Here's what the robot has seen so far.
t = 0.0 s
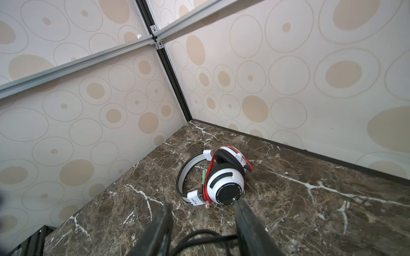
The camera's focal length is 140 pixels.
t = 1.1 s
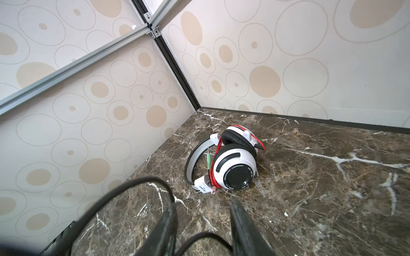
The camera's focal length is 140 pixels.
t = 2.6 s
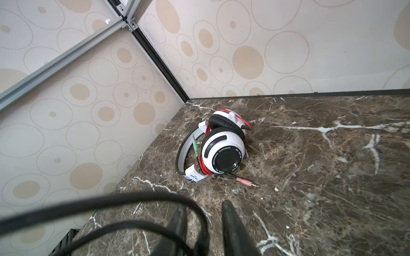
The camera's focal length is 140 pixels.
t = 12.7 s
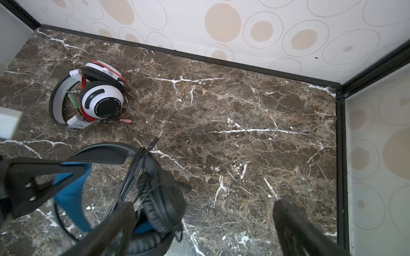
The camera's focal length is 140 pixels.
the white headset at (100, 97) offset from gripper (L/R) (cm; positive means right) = -25.7
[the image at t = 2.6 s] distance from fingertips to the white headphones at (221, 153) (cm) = 20.0
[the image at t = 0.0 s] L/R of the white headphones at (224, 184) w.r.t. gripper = right
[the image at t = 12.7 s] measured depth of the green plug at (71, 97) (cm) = 34.6
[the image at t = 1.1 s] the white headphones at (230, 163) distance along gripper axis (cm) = 17.0
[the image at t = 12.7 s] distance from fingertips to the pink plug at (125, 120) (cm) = 41.4
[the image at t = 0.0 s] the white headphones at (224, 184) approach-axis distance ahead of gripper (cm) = 18.1
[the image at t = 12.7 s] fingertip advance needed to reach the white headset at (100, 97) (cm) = 29.1
